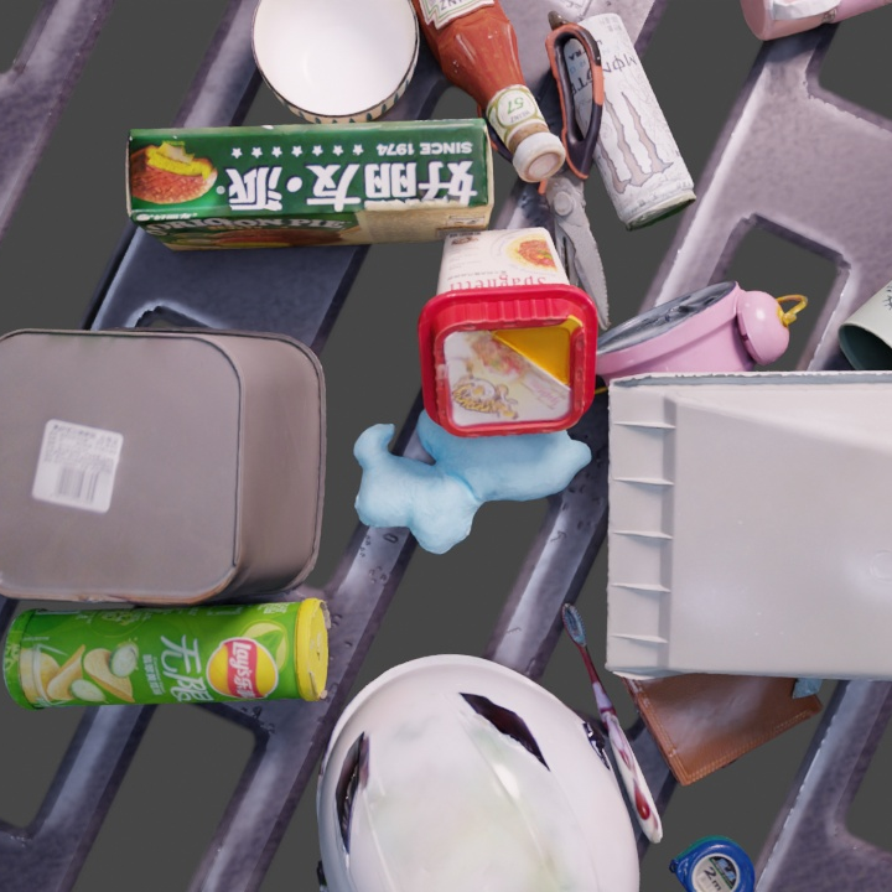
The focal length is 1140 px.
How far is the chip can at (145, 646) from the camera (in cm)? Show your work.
Edge pixels: (2, 659), (329, 649)
True span across the view ≈ 22.9 cm
Span in the image = √((329 − 2)² + (659 − 649)²) = 327 px
Depth = focal length × true span / span in the image = 1140 × 22.9 / 327 = 79.8 cm
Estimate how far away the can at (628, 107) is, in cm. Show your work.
Edge pixels: (577, 21), (663, 219)
True span across the view ≈ 15.6 cm
Span in the image = √((663 − 577)² + (219 − 21)²) = 216 px
Depth = focal length × true span / span in the image = 1140 × 15.6 / 216 = 82.3 cm
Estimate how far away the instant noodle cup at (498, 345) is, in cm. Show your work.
Edge pixels: (508, 230), (508, 435)
True span across the view ≈ 14.1 cm
Span in the image = 435 − 230 = 205 px
Depth = focal length × true span / span in the image = 1140 × 14.1 / 205 = 78.4 cm
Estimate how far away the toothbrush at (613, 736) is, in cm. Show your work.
Edge pixels: (562, 606), (657, 842)
True span across the view ≈ 18.7 cm
Span in the image = √((657 − 562)² + (842 − 606)²) = 254 px
Depth = focal length × true span / span in the image = 1140 × 18.7 / 254 = 83.9 cm
